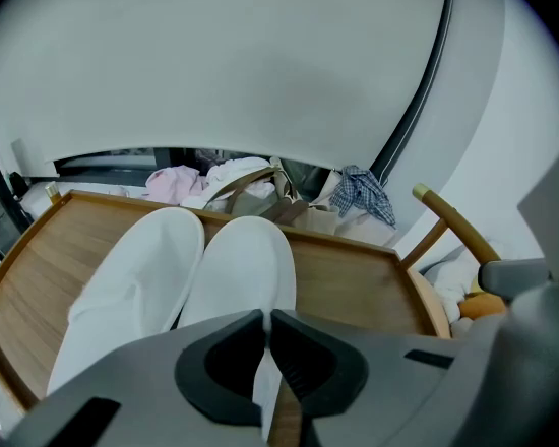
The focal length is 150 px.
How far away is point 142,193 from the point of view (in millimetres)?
521

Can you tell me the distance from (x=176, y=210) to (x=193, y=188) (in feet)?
1.408

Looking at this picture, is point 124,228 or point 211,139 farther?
point 211,139

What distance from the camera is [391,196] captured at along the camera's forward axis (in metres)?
0.545

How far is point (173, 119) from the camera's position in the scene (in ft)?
1.273

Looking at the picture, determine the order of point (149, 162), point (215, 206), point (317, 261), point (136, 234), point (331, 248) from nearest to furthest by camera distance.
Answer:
point (136, 234) < point (317, 261) < point (331, 248) < point (215, 206) < point (149, 162)

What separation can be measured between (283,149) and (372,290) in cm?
52.0

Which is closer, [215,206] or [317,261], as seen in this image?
[317,261]

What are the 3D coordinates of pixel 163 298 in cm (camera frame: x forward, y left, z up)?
(9.3, 9.2, -5.9)

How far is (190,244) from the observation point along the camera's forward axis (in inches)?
5.64

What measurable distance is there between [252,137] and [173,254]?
1.620ft

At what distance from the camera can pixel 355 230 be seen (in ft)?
1.630

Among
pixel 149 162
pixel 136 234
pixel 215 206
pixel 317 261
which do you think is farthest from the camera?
pixel 149 162

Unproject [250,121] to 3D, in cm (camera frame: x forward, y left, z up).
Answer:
(45.1, 8.9, 33.8)

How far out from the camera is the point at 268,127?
475 millimetres

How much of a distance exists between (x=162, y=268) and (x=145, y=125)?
1.937 feet

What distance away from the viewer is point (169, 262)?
0.370 feet

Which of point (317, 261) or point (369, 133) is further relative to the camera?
point (369, 133)

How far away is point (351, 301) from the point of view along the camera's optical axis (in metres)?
0.166

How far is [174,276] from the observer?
110mm

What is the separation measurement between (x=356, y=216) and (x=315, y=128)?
336mm

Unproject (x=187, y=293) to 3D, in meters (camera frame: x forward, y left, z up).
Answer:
(0.121, 0.087, -0.066)

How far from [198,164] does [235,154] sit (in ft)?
0.856
